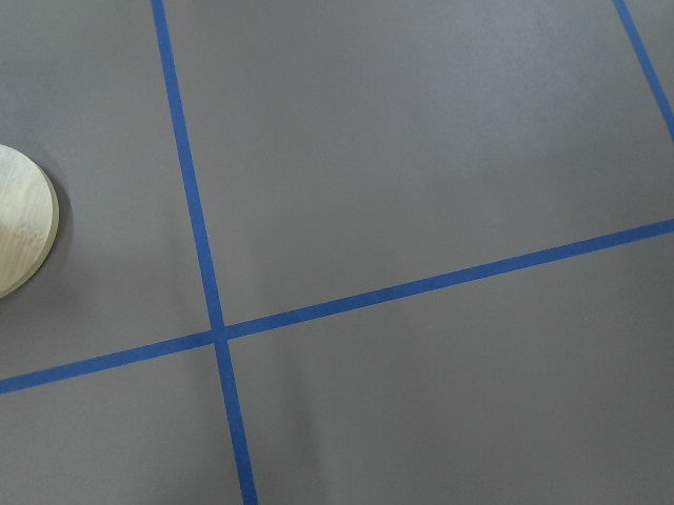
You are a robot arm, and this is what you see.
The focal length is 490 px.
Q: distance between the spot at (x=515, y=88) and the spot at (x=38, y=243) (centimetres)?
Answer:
~40.0 cm
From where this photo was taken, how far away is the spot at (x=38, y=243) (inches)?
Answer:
14.3 in or so.
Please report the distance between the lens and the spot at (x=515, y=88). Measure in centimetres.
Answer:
41.6 cm from the camera.
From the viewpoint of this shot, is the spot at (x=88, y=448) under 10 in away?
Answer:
no
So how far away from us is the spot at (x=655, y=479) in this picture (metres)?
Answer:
Estimated at 0.348 m.
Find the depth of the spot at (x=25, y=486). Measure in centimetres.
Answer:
Somewhere near 33.9 cm.
